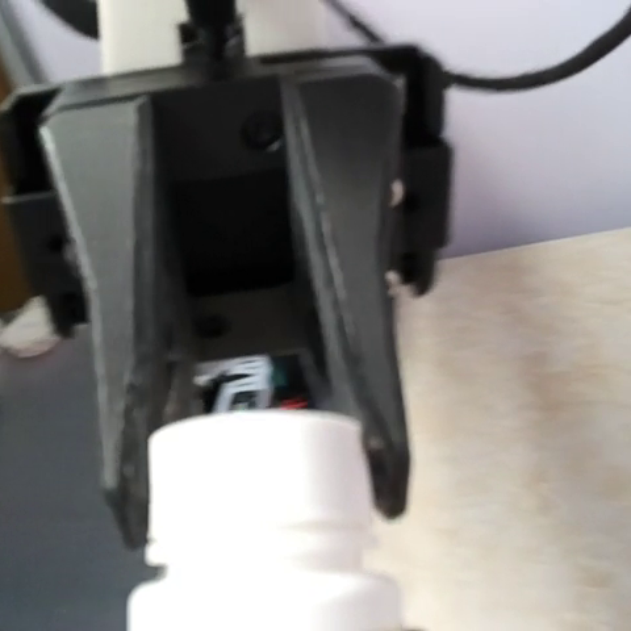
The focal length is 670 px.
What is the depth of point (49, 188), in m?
0.15
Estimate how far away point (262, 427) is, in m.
0.08
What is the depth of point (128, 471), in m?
0.09
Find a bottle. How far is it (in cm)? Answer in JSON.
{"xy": [260, 506], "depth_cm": 7.1}
